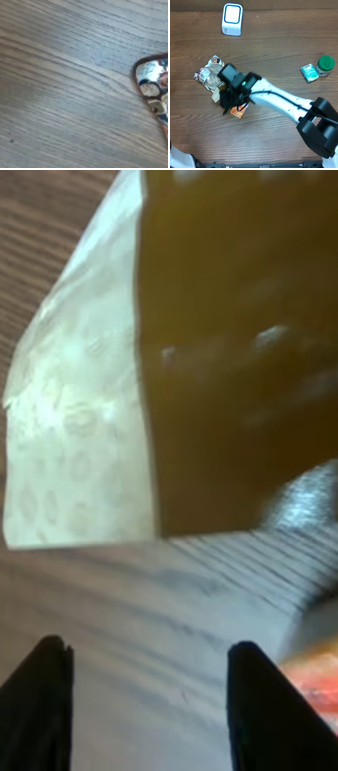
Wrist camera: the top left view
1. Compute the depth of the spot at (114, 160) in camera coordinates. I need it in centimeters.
approximately 36.5 centimeters
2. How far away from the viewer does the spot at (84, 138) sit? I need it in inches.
approximately 14.0 inches
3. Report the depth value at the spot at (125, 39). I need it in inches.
approximately 13.7 inches
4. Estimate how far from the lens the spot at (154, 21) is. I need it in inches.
approximately 13.7 inches
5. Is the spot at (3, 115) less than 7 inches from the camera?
no
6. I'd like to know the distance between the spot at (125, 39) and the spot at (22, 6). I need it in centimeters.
approximately 10.2 centimeters
